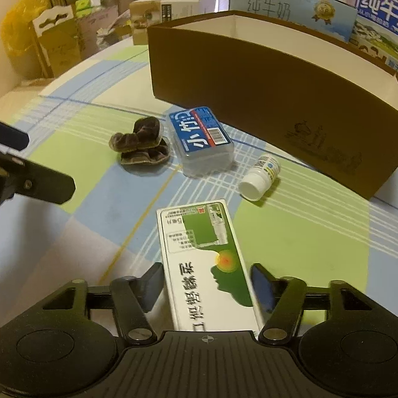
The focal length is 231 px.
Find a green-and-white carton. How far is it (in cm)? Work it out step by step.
Pixel: (208, 265)
Edge pixels: (164, 277), (244, 264)
Size in pixels = √((244 − 164)² + (277 − 264)²) = 81 px
True size ≈ 4.7 cm
Depth = focal length × true size / size in pixels = 231 × 4.7 / 81 = 13.4 cm
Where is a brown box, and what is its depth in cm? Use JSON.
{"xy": [269, 92], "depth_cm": 21.4}
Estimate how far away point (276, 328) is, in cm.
6.0
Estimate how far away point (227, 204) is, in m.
0.220
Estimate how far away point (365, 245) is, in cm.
19.9
